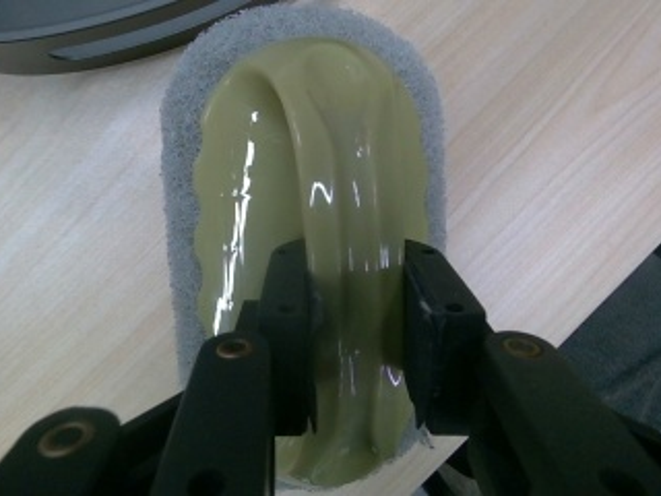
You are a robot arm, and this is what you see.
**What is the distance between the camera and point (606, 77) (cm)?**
about 19.9 centimeters

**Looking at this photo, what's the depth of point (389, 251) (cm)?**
about 9.4 centimeters

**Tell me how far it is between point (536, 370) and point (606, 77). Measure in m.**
about 0.184 meters

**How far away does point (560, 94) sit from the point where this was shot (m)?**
about 0.196 meters

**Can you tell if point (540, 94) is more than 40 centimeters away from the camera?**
nope

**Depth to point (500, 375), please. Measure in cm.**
about 6.7 centimeters

